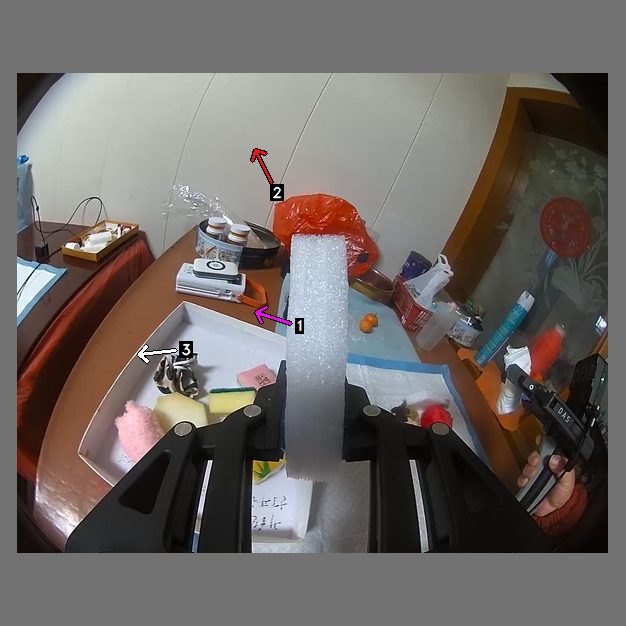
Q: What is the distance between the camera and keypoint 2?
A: ~60.9 centimetres.
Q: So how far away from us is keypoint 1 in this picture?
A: ~46.8 centimetres.
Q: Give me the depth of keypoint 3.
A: ~23.9 centimetres.
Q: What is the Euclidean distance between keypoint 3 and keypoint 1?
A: ~26.4 centimetres.
